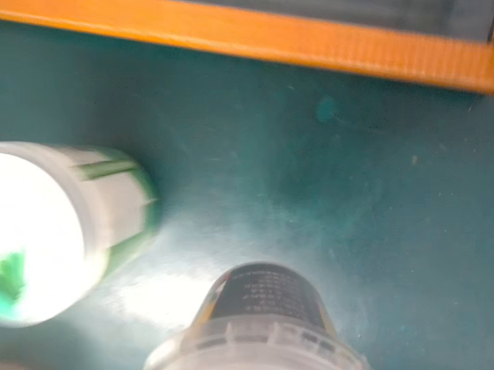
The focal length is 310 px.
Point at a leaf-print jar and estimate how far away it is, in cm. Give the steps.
Position in the image: (35, 217)
Edge pixels: (37, 144), (37, 322)
Span in pixels = 322 − 144 = 178 px
Physical span ≈ 8.1 cm
Distance = focal length × physical span / span in pixels = 310 × 8.1 / 178 = 14.1 cm
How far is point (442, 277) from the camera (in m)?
0.217
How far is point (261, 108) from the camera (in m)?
0.208
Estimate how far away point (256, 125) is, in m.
0.210
